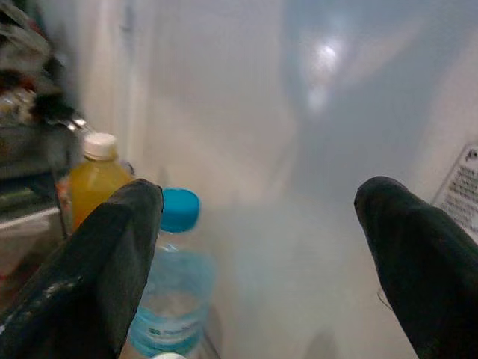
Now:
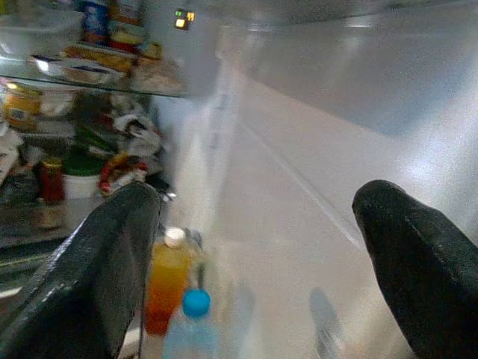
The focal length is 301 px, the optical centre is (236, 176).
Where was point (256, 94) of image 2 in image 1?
out of view
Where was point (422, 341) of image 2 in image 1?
on the gripper
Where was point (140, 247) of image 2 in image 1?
on the gripper
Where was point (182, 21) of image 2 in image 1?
out of view
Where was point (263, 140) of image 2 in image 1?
out of view
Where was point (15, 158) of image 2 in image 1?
out of view
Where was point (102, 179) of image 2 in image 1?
out of view
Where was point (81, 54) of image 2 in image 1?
out of view
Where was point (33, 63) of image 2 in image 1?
out of view
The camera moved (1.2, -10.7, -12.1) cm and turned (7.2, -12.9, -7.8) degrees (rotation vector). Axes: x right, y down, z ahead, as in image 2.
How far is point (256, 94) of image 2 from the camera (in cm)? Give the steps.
Match in image 1: out of view, so can't triangulate
Depth by eye ≈ 47.0 cm
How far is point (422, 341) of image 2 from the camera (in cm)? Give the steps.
Match in image 1: it moves with the camera, so can't triangulate
Depth by eye ≈ 6.9 cm
